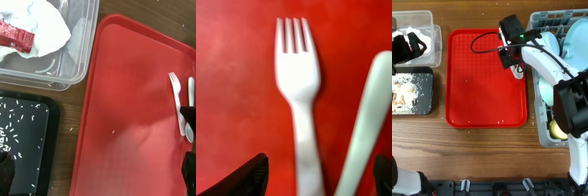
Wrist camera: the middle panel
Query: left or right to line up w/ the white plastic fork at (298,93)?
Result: Left
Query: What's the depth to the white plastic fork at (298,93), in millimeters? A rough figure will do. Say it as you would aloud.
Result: One hundred thirteen millimetres
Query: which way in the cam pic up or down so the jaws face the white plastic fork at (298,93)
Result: Up
